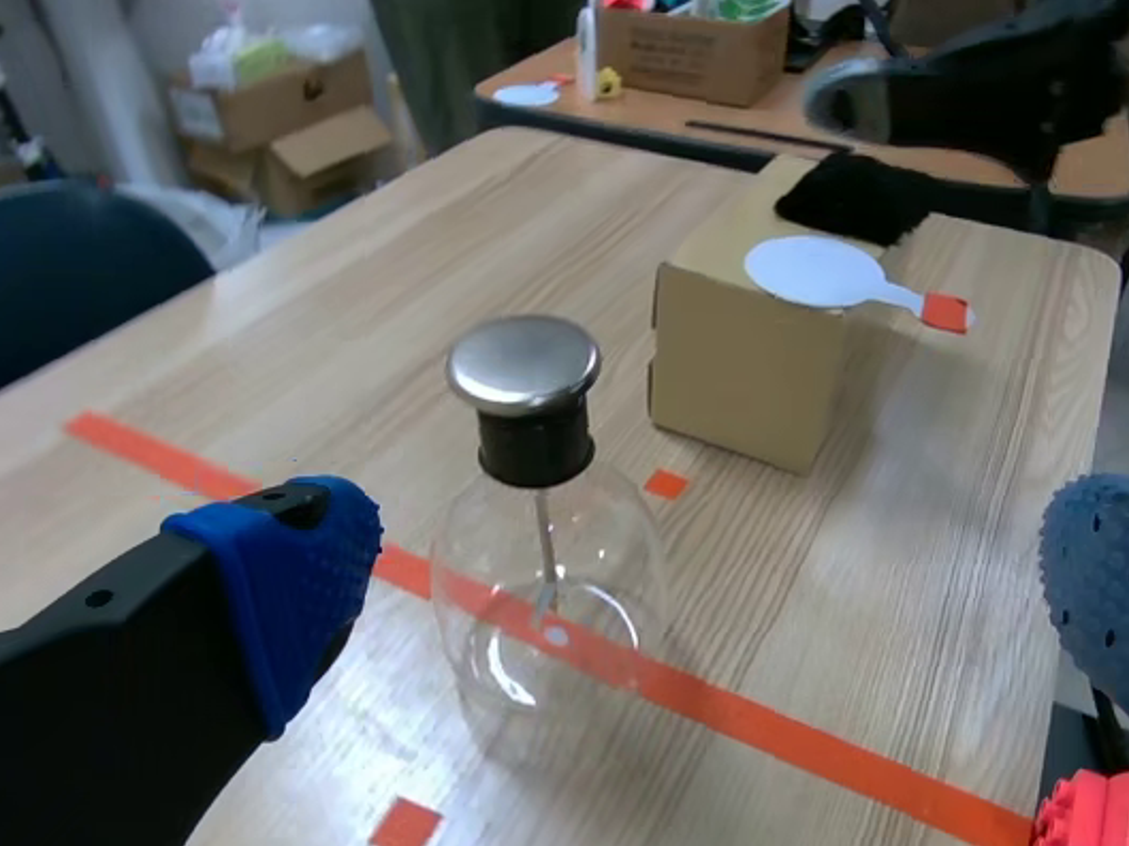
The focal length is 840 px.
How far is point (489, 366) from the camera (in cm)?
26.7
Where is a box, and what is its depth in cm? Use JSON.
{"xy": [716, 60], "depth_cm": 87.8}
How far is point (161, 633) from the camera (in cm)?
7.7
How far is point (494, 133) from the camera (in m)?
0.84
